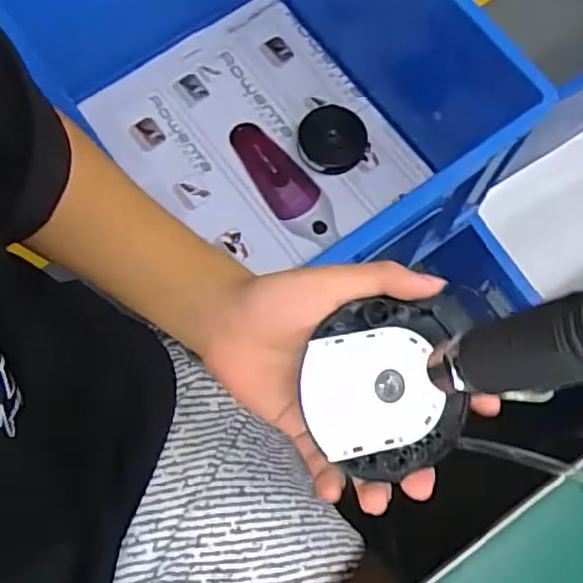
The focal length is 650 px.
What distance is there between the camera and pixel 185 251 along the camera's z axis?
14.92 inches

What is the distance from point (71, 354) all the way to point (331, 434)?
0.260 meters

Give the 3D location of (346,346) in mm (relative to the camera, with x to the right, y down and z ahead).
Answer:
(29, 29, 334)

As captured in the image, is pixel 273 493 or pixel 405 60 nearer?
pixel 273 493

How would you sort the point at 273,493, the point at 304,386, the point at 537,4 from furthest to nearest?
the point at 537,4 > the point at 273,493 > the point at 304,386

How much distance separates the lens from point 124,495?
0.518m

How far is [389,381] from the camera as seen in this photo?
0.343m

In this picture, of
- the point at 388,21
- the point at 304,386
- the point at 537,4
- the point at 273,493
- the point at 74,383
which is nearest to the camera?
the point at 304,386

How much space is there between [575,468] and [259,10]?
2.785 feet

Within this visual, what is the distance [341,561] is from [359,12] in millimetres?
752

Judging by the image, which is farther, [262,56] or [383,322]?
[262,56]

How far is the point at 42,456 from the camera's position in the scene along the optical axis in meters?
0.493

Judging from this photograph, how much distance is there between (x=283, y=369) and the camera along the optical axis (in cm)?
35.2

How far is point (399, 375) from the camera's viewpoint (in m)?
0.344

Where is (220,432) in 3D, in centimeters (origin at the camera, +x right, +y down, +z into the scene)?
(-6.2, 12.3, 56.9)

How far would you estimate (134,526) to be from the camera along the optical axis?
517mm

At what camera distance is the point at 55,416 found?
49.6cm

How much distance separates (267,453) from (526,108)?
0.418m

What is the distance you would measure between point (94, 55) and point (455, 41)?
753mm

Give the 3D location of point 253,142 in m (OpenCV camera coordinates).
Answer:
(-0.056, -0.217, 0.946)

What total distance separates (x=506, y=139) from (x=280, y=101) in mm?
425

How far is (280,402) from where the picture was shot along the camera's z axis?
35.6 cm

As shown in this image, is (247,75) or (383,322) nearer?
(383,322)
